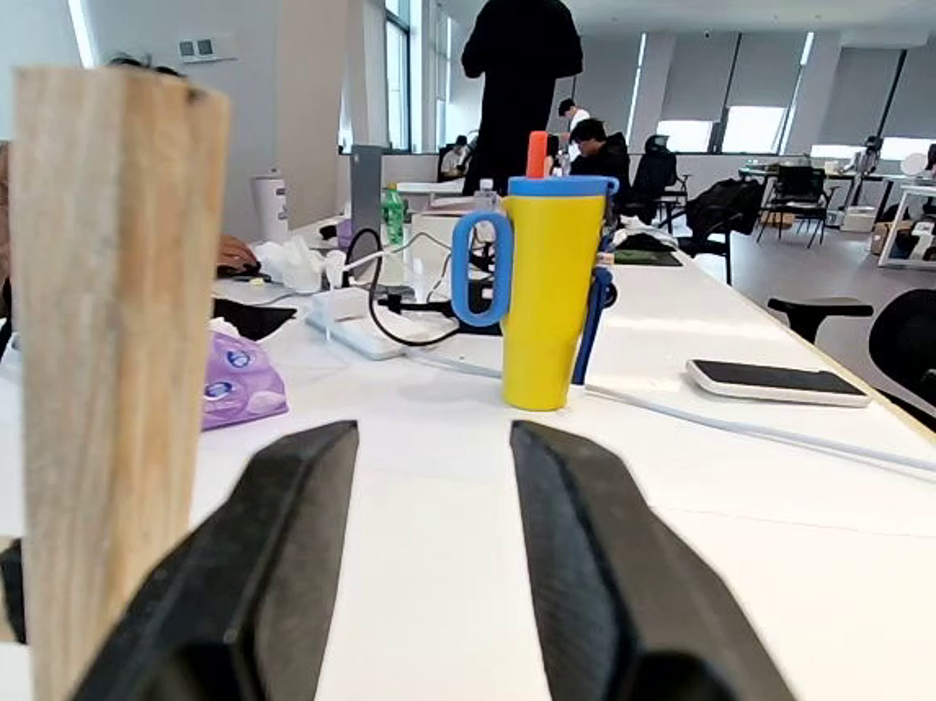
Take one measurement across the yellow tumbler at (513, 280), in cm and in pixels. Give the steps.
True span ≈ 11.4 cm
Edges: (453, 266), (587, 298)
Span in pixels = sqrt((587 - 453)^2 + (298 - 266)^2) = 138 px
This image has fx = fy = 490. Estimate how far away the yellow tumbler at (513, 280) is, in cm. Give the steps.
Distance from the camera = focal length * true span / span in pixels = 490 * 11.4 / 138 = 40.5 cm
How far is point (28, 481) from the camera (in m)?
0.088
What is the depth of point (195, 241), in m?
0.084
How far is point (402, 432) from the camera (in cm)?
39.7
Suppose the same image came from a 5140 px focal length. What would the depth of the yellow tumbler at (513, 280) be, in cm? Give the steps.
Distance from the camera = focal length * true span / span in pixels = 5140 * 11.4 / 138 = 424.6 cm
